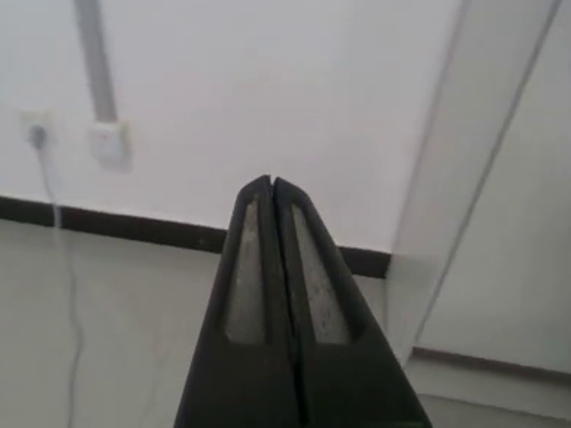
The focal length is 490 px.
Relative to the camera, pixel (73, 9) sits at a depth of 728 millimeters.
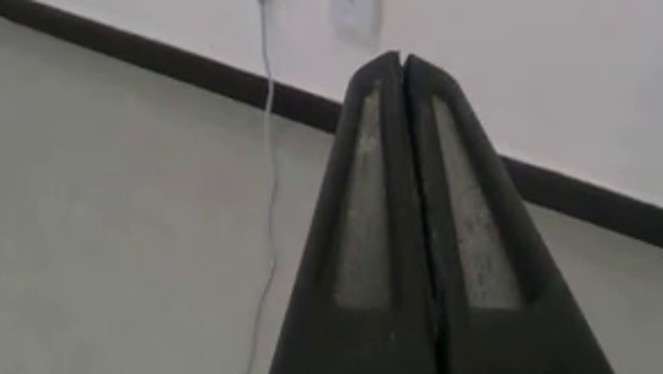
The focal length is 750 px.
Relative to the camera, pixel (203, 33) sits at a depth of 1184 millimeters.
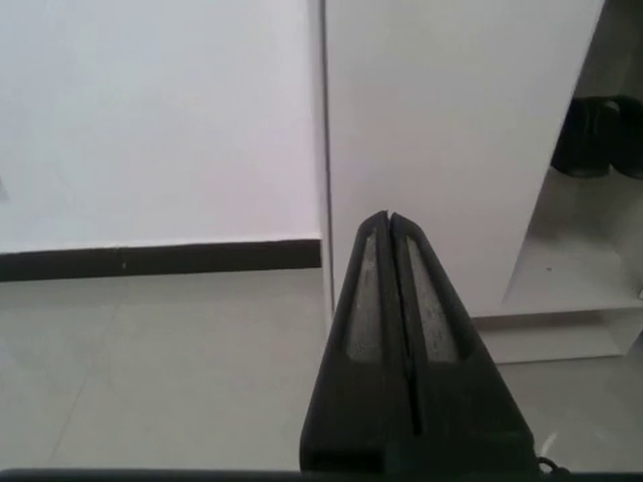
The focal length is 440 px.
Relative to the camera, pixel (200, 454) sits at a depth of 615 millimeters.
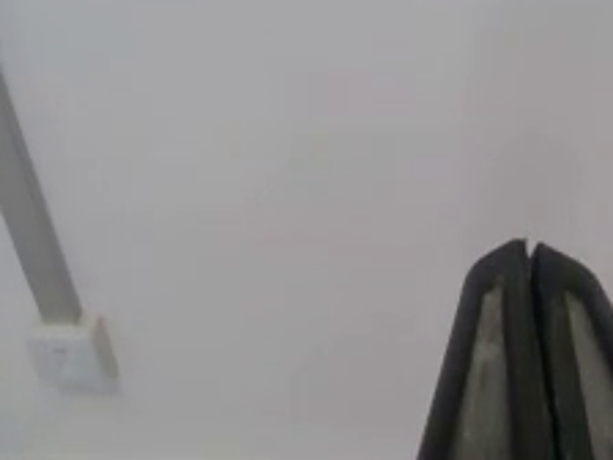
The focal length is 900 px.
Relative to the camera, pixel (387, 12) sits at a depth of 706 millimeters.
